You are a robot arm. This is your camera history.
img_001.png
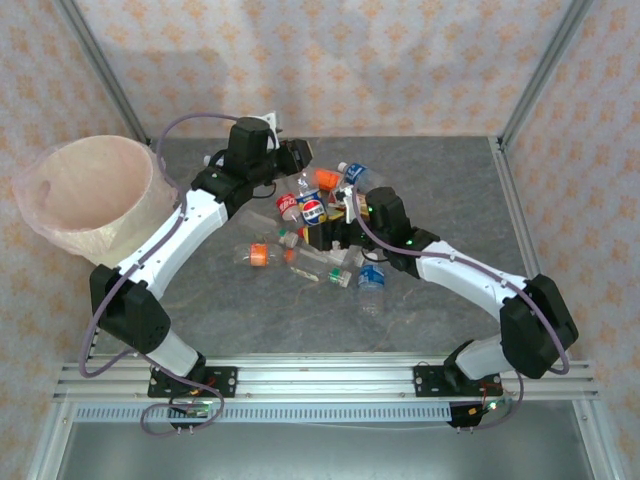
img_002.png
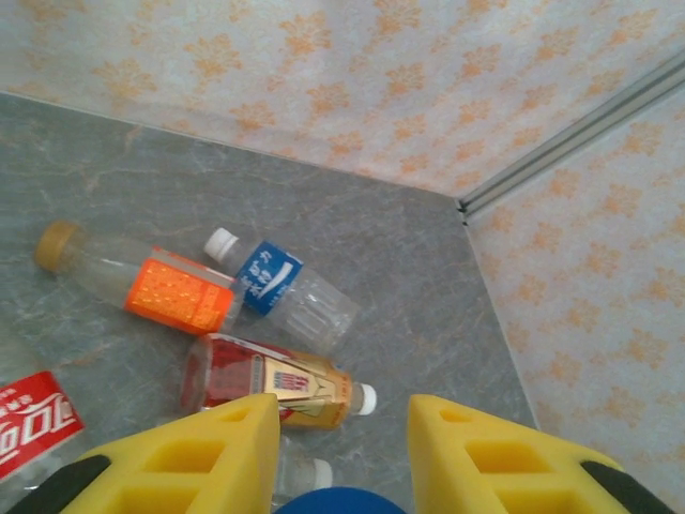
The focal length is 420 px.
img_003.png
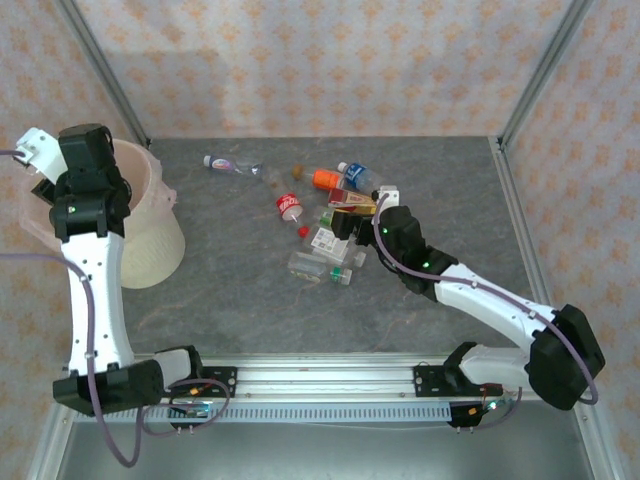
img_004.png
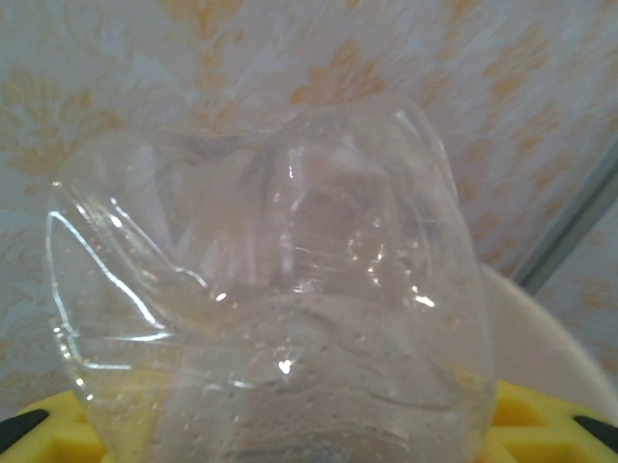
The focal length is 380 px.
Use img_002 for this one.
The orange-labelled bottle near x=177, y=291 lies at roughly 33 centimetres from the camera.
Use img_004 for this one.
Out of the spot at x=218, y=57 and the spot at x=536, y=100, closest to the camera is the spot at x=218, y=57.
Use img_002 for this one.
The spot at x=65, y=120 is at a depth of 40 centimetres.
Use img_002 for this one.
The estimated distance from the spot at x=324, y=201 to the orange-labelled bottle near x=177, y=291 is 28 centimetres.
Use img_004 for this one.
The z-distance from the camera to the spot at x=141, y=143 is 17 centimetres.
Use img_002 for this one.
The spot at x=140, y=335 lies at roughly 36 centimetres from the camera.
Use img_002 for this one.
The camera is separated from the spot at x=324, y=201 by 57 centimetres.
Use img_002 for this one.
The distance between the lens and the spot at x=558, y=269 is 71 centimetres.
